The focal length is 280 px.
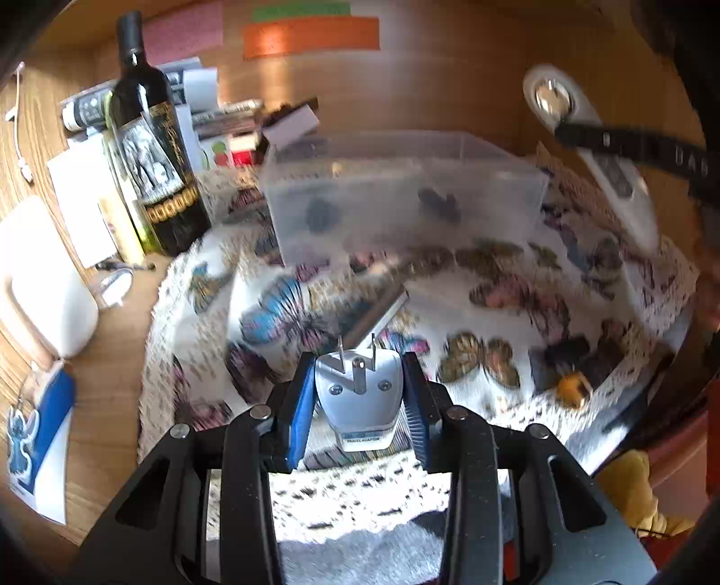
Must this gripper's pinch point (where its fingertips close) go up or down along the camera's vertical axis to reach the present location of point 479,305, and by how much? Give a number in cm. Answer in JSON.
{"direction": "up", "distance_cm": 2.4}

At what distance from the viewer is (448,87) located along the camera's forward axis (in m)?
0.371

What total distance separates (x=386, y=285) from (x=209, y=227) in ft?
0.719

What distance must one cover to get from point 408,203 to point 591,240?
26.3 centimetres

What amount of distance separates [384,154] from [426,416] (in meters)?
0.346

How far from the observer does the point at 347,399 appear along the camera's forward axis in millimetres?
98

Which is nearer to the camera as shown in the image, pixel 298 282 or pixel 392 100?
pixel 298 282

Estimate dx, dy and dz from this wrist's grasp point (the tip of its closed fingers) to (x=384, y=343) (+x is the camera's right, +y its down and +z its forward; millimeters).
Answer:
(15, -3, 37)

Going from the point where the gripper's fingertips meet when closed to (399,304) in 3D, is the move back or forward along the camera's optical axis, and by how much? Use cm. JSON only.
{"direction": "forward", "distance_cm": 5.5}

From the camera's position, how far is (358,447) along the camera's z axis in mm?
107

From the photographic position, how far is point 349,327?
0.177 metres

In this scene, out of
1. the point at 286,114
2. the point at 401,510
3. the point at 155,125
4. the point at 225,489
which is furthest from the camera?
the point at 286,114

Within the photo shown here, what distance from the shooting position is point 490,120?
1.396 feet

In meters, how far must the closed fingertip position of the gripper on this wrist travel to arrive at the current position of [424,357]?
0.047

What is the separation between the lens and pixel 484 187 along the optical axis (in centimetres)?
20.1

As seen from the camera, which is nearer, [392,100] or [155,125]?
[155,125]

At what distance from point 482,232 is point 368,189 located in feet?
0.406

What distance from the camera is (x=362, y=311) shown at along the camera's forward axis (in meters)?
0.186

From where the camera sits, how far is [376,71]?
33.4 cm

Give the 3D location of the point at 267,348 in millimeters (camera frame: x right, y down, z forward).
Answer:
(-58, 36, 163)

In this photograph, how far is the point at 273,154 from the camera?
0.857 feet

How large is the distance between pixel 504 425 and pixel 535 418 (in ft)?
0.070

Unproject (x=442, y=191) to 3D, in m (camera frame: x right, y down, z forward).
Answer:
(0.063, -0.077, 0.198)

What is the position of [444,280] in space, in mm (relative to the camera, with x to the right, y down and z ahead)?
(65, -8, 208)

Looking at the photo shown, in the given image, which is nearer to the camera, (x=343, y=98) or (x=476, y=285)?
(x=476, y=285)

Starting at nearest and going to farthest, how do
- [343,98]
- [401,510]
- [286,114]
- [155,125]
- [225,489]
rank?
1. [225,489]
2. [401,510]
3. [155,125]
4. [286,114]
5. [343,98]

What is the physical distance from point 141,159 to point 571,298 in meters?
0.406
